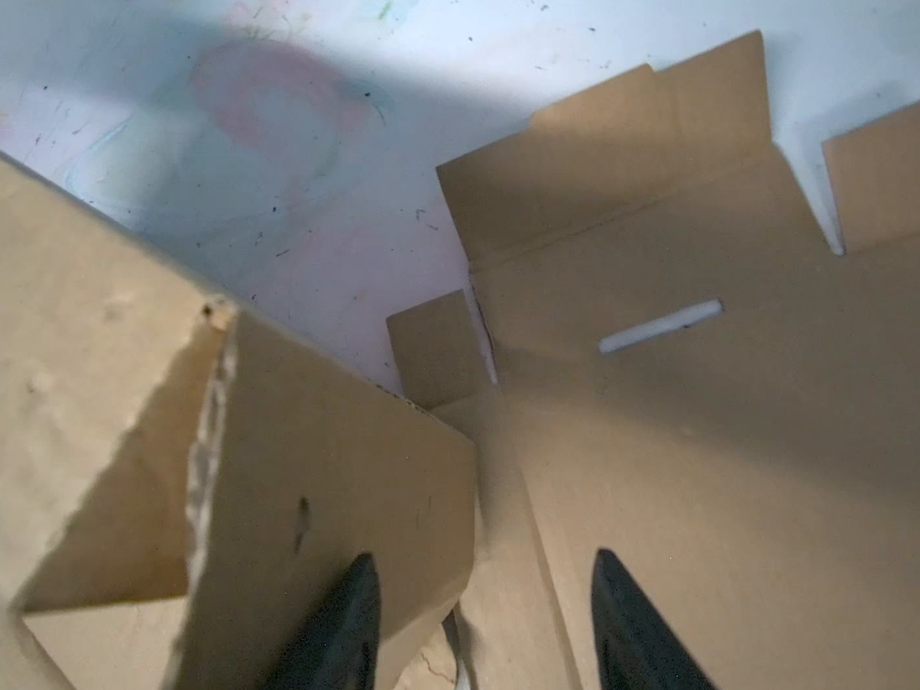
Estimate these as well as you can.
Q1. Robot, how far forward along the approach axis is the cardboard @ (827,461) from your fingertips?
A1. 0.073 m

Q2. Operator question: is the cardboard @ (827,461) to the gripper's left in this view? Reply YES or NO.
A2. NO

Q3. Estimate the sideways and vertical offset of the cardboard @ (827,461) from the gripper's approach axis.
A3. right by 0.142 m, down by 0.039 m

